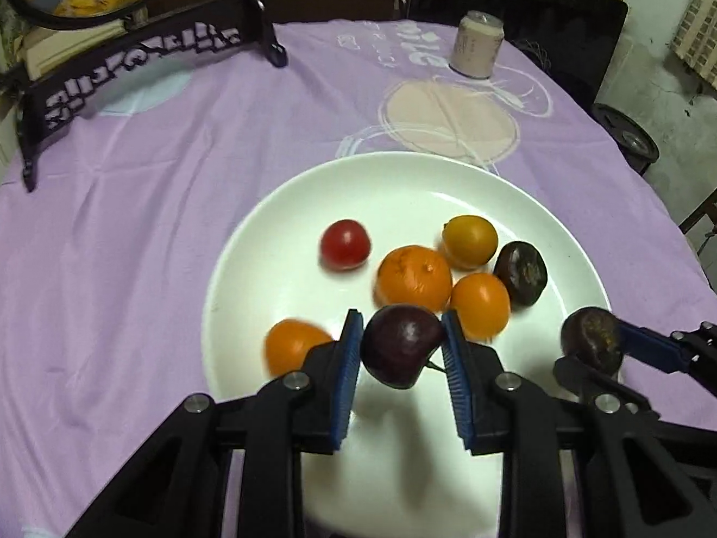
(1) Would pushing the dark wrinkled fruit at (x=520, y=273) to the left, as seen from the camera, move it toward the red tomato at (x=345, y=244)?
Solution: yes
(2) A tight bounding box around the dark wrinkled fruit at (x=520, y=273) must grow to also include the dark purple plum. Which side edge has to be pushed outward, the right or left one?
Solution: left
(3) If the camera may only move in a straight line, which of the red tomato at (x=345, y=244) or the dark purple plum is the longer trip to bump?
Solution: the red tomato
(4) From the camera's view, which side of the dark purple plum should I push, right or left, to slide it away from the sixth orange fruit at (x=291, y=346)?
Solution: left
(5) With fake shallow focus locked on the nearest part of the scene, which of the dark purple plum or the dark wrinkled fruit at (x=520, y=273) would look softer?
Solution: the dark wrinkled fruit
